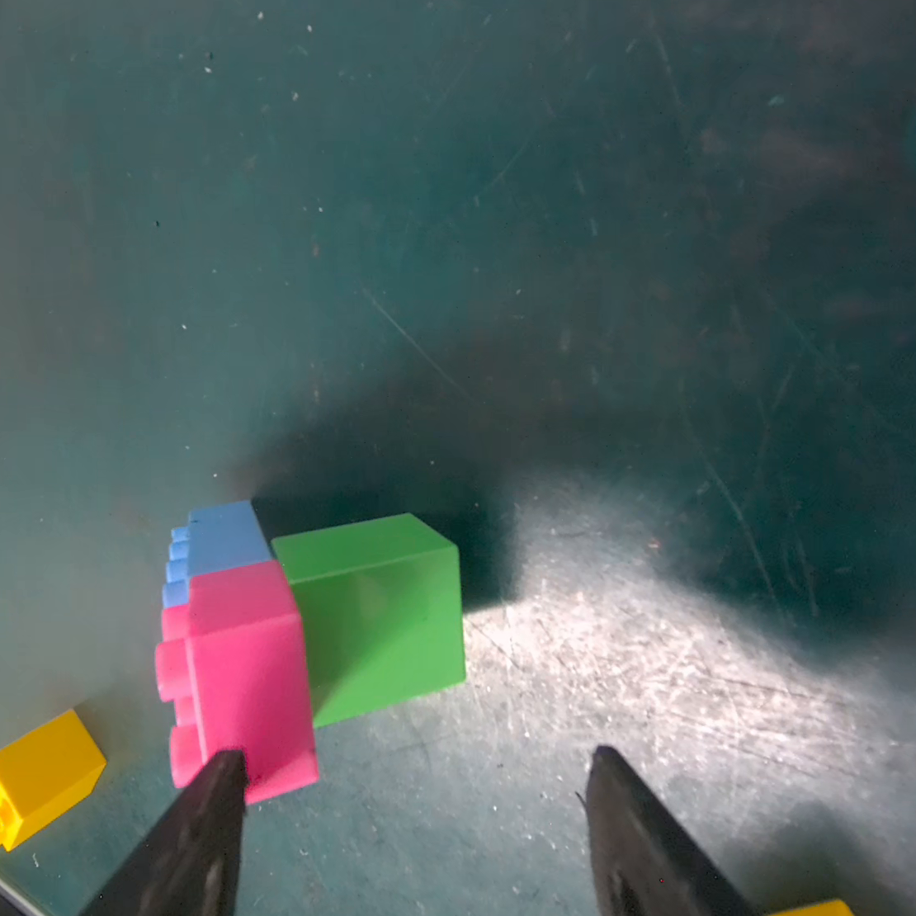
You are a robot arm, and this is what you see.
Which would a lidar pulse from the camera bounce back from later: the yellow cube @ (37, 778) or the pink cube @ (230, 654)?

the yellow cube

If the rule is 'grab the yellow cube @ (37, 778) unless it is closer to the camera than the pink cube @ (230, 654)', should the yellow cube @ (37, 778) be grabbed?

yes

If the yellow cube @ (37, 778) were pushed to the right in the image, would it end up nearer the photo's centre?

yes

If this image were rotated a full 360 degrees, on which side of the green brick @ (373, 575) would the pink cube @ (230, 654) be, left or right?

left

